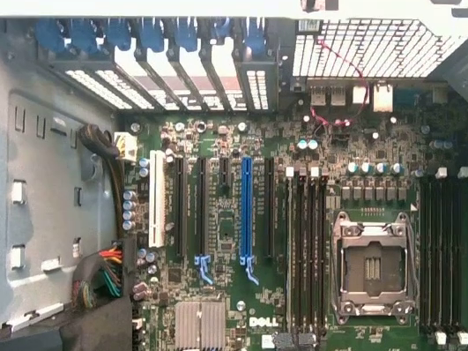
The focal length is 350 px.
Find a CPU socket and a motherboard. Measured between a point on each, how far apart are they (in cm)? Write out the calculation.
CPU socket: at (371, 285), depth ~ 32.0 cm
Motherboard: at (285, 223), depth ~ 32.2 cm
Offset in the image plane ~ 9.8 cm
Depth offset = 32.2 - 32.0 = 0.2 cm
Distance = sqrt(offset in the image plane**2 + depth offset**2) = sqrt(9.8**2 + 0.2**2) = 9.8 cm
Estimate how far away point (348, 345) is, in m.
0.321
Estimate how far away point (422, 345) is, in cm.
32.2
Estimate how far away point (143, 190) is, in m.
0.323
